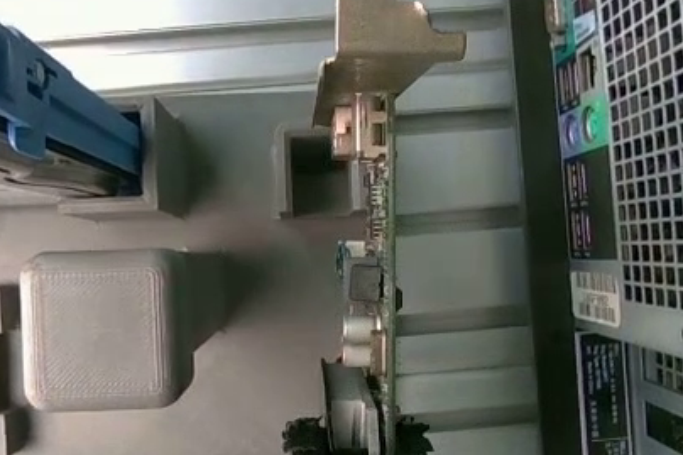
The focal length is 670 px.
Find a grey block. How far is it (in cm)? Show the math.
Pixel: (115, 320)
Edge pixels: (121, 250), (127, 407)
Size in the image = sqrt((127 - 121)^2 + (407 - 250)^2) = 157 px
True size: about 2.8 cm
Depth = focal length * true size / size in the image = 670 * 2.8 / 157 = 11.9 cm
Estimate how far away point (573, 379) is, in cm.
25.2
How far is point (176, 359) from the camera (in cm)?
12.1
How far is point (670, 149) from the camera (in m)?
0.178
